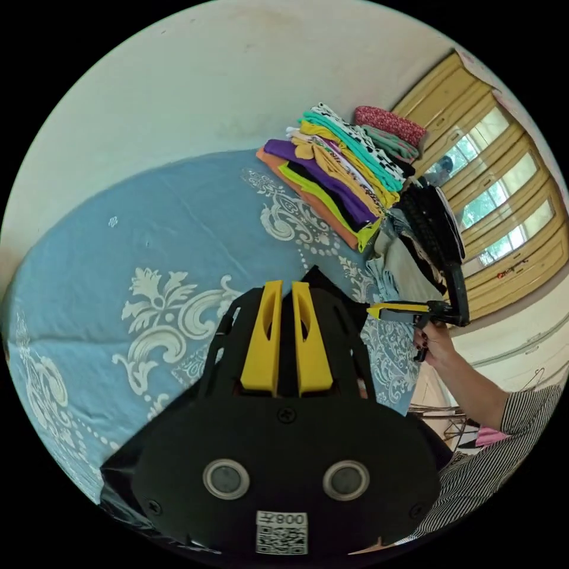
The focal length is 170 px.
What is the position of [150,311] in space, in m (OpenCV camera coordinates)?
(-0.270, 0.044, 0.266)

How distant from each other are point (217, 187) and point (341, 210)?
0.42 metres

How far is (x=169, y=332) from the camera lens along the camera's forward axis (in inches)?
10.69

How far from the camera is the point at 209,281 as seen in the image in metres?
0.34

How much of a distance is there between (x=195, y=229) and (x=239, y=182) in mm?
253

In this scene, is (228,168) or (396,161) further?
(396,161)

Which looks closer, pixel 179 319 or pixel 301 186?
pixel 179 319

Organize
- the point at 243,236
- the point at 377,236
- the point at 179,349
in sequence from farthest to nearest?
the point at 377,236
the point at 243,236
the point at 179,349

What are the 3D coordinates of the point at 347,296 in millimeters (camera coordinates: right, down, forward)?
(183, 22, 487)

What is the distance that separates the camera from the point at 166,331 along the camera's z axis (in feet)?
0.88

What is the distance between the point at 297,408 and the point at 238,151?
0.84 m

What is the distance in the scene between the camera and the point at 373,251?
642 millimetres

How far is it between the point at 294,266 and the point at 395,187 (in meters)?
0.41

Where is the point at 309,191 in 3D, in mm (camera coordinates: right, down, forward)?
(81, -351, 536)

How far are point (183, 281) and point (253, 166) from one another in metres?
0.53

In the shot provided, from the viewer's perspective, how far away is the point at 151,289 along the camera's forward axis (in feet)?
0.92

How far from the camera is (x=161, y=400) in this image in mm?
217

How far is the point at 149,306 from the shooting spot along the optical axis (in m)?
0.27

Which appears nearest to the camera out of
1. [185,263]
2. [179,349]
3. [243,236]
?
[179,349]

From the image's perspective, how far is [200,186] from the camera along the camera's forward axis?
1.364 ft

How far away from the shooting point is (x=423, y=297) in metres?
0.65

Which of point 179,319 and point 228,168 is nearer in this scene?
point 179,319

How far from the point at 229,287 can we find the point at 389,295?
0.55m
